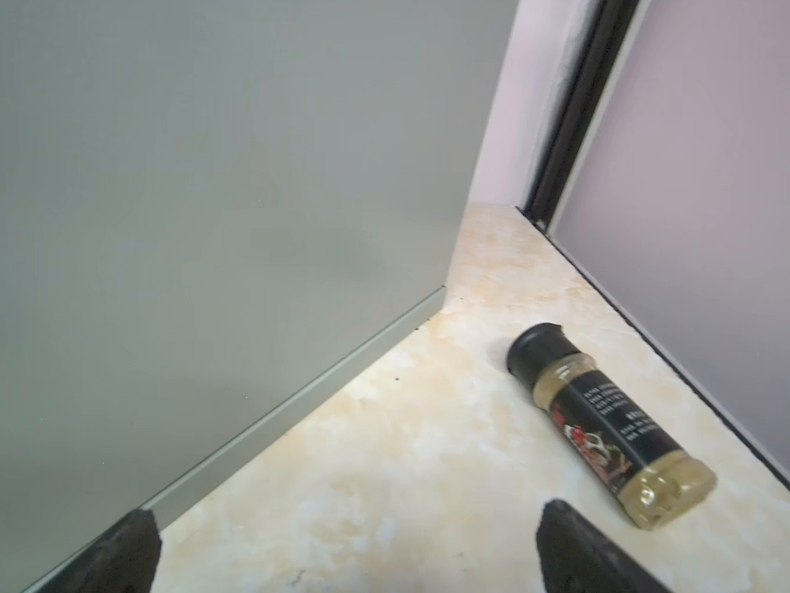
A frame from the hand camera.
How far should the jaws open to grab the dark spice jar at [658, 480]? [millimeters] Probably around 36 millimeters.
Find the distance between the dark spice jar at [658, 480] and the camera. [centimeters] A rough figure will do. Approximately 18 centimeters.
